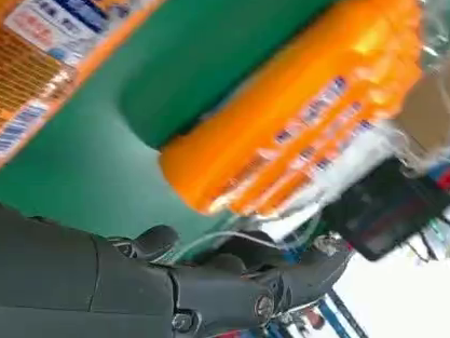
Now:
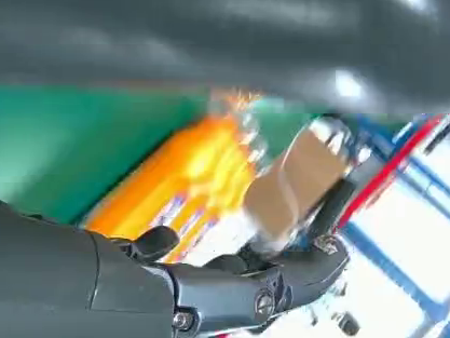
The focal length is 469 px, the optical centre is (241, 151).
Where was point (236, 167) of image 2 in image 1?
[405, 54]
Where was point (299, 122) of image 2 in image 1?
out of view
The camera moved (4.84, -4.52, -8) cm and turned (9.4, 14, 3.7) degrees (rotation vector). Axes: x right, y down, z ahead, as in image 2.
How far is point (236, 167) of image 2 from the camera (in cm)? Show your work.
In image 1: (405, 54)
Lens distortion: small
Without the rotation = (405, 54) rotated by (-9.4, -14, -3.7) degrees = (278, 129)
Shift in x = 278 - 236 = 42 px
Pixels from centre = 278 - 241 = 37 px
Depth = (focal length * move right - pixels from centre * move ahead) / shift = (469 * 4.84 - 37 * (-8)) / 42 = (2269.96 - (-296)) / 42 = 2565.96 / 42 = 61.1 cm
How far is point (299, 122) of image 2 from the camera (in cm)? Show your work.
In image 1: out of view, so can't triangulate
Estimated depth ~ 86.8 cm
